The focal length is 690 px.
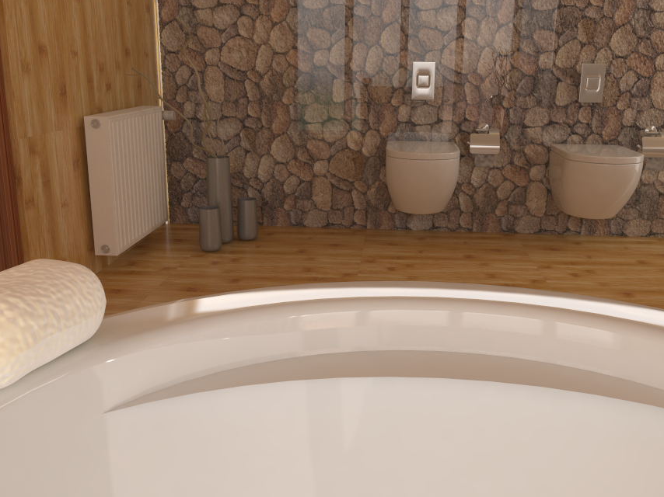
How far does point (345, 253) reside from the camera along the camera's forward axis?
3.45 m

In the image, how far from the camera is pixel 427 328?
0.73m

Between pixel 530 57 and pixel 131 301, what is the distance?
2.36 meters

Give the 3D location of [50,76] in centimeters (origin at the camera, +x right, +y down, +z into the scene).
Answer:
(-107, -66, 264)

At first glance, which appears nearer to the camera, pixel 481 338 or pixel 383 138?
pixel 481 338

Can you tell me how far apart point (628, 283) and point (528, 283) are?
444 millimetres

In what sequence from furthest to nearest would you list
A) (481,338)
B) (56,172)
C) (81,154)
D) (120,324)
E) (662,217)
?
(662,217), (81,154), (56,172), (481,338), (120,324)

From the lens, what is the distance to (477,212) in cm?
384

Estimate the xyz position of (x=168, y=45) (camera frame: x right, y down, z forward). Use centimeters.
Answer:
(-89, -111, 375)

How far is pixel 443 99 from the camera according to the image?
3.69 metres

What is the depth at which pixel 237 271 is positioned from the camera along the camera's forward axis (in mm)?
3147

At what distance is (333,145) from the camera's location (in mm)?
3812

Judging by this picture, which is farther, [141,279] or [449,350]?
[141,279]

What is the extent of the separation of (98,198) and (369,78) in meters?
1.58

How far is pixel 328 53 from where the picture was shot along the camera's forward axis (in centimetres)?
368

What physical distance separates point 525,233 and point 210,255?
5.72ft

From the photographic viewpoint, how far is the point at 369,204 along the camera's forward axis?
153 inches

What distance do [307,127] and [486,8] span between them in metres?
1.13

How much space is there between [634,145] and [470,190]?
2.95 ft

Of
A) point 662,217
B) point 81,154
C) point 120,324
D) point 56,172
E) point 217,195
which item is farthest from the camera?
point 662,217

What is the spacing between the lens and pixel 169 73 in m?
3.79

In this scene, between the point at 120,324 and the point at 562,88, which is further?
the point at 562,88

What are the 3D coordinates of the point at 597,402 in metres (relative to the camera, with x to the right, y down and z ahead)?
(0.27, 0.16, 0.69)
